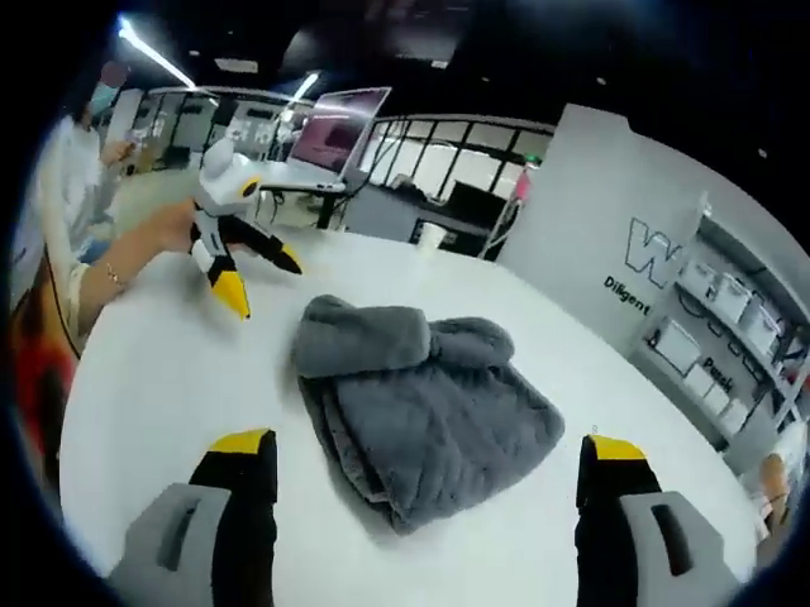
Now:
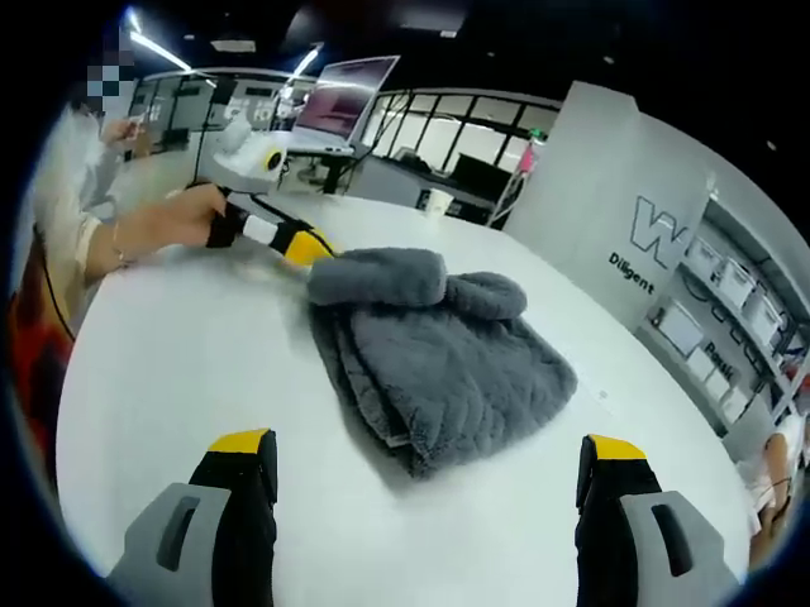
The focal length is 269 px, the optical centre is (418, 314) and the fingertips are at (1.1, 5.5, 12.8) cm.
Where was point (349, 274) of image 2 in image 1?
[331, 344]
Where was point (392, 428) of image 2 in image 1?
[372, 486]
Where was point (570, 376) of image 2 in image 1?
[557, 421]
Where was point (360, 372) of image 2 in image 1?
[343, 432]
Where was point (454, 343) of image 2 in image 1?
[436, 403]
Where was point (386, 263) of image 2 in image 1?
[368, 331]
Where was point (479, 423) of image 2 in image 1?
[457, 480]
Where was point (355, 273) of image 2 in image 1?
[337, 343]
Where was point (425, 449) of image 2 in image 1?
[402, 509]
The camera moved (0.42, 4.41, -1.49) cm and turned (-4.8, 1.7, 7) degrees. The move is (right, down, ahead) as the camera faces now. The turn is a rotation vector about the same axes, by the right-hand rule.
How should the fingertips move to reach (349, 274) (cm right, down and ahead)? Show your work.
Match in image 1: (331, 344)
Lens distortion: small
Without the rotation = (331, 344) rotated by (4.8, -1.7, -7) degrees = (326, 332)
Disparity in y = 332 - 274 = 58 px
Pixels from centre = 332 - 314 = 18 px
Depth = (focal length · move down - pixels from centre · move ahead) / disparity = (269 · 4.41 - 18 · (-1.49)) / 58 = (1186.29 - (-26.82)) / 58 = 1213.11 / 58 = 20.9 cm
Right of the camera ≈ -5.6 cm
Down from the camera ≈ -3.3 cm
From the fingertips = (right, down, depth) - fingertips = (-5.6, -3.3, 20.9) - (1.1, 5.5, 12.8) = (-6.7, -8.8, 8.1) cm
Between the fingers? no
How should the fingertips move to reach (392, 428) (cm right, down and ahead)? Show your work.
Match in image 1: (372, 486)
Lens distortion: too large to triangulate
Depth ≈ 14.8 cm
Right of the camera ≈ -1.5 cm
Down from the camera ≈ 6.7 cm
From the fingertips = (right, down, depth) - fingertips = (-1.5, 6.7, 14.8) - (1.1, 5.5, 12.8) = (-2.6, 1.2, 2.0) cm
Between the fingers? no
